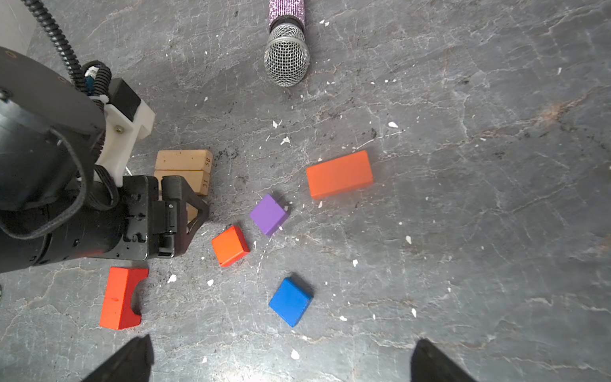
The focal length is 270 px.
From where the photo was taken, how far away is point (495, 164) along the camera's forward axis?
243 mm

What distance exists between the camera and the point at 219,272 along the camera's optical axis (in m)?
0.28

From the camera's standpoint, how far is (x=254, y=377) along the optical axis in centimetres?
24.7

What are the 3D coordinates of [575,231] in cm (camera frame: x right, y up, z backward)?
(20.1, -2.9, -21.9)

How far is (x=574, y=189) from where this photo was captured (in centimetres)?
22.6

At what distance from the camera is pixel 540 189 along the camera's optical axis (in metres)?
0.23

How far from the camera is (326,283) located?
0.829 feet

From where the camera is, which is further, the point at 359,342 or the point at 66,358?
the point at 66,358

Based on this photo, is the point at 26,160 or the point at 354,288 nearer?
the point at 26,160

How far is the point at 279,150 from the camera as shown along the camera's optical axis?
0.30 meters

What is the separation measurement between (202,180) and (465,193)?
263 mm

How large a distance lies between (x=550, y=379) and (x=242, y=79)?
1.260ft

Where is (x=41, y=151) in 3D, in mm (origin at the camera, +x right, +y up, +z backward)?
(-124, 17, -114)

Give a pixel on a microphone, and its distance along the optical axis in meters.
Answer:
(287,22), 0.288 meters

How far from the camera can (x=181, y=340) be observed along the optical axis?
10.79 inches

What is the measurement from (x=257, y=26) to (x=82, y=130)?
0.946 feet

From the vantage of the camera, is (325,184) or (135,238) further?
(325,184)

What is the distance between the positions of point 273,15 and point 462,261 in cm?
29.3
